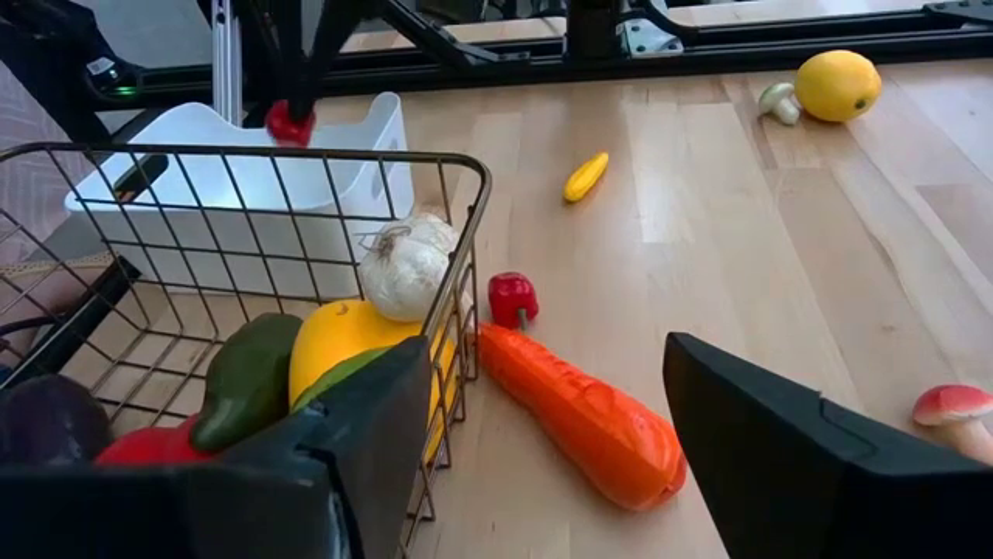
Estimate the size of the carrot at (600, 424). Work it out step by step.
Actual span ~ 12.2 cm
Edges: (502, 326), (672, 496)
Span in the image = sqrt((672 - 502)**2 + (496 - 326)**2) = 240 px
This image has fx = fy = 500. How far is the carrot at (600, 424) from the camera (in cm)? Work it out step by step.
Depth = focal length * actual span / span in the image = 500 * 12.2 / 240 = 25.4 cm
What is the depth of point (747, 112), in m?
0.471
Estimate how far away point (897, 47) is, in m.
0.494
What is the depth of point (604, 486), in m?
0.219
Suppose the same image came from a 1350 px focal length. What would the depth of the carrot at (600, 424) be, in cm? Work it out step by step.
Depth = focal length * actual span / span in the image = 1350 * 12.2 / 240 = 68.6 cm
